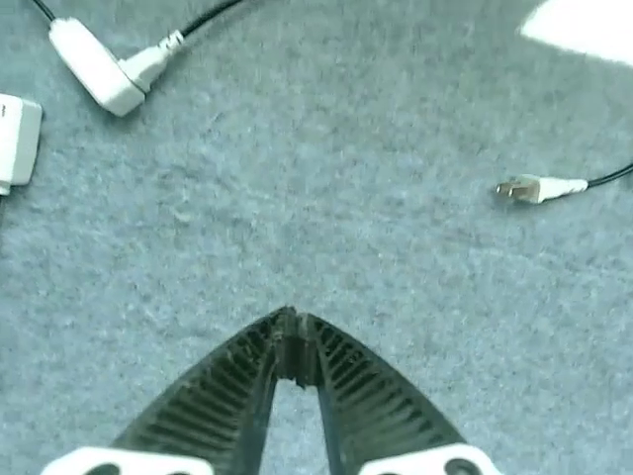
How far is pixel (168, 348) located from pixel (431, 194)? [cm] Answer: Approx. 18.7 cm
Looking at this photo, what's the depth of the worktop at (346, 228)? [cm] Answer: Approx. 27.4 cm
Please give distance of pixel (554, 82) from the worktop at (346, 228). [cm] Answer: Approx. 15.7 cm
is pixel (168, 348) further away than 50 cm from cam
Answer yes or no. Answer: No
